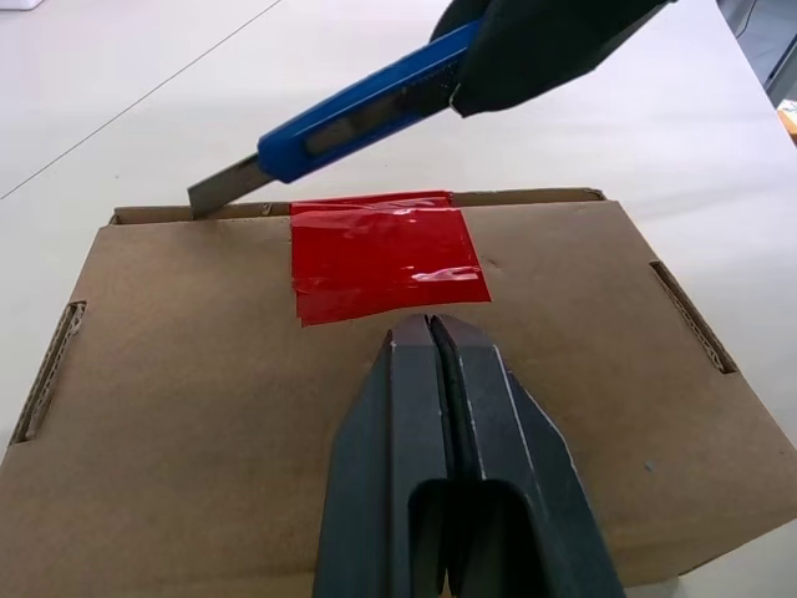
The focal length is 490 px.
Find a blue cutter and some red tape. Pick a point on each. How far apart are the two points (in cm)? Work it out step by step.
Blue cutter: pixel (402, 94), depth ≈ 11.8 cm
Red tape: pixel (377, 254), depth ≈ 13.6 cm
Difference in the image plane ≈ 3.8 cm
Depth difference = 13.6 − 11.8 = 1.8 cm
Straight-line distance = √(difference in the image plane² + depth difference²) = √(3.8² + 1.8²) = 4.2 cm
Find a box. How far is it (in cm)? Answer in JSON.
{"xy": [165, 467], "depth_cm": 8.8}
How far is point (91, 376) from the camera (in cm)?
10.2
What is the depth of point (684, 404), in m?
0.105
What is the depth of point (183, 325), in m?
0.112
